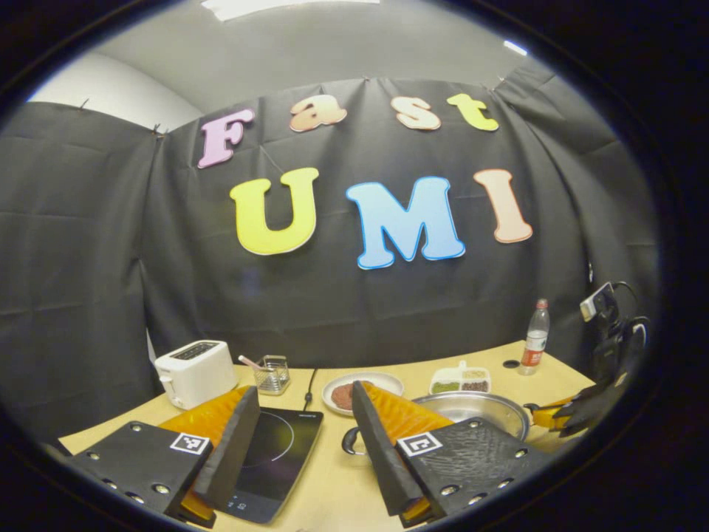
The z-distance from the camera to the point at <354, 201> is 78.1 cm.
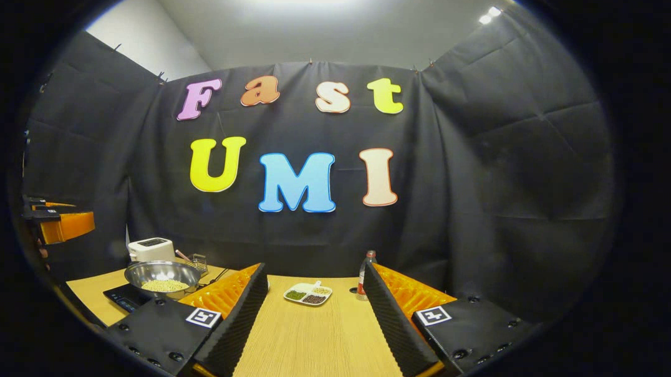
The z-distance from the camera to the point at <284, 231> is 90.1 cm.
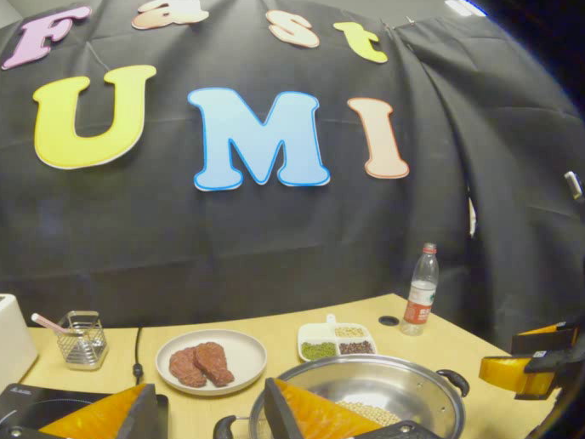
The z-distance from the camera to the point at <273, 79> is 72.0 cm.
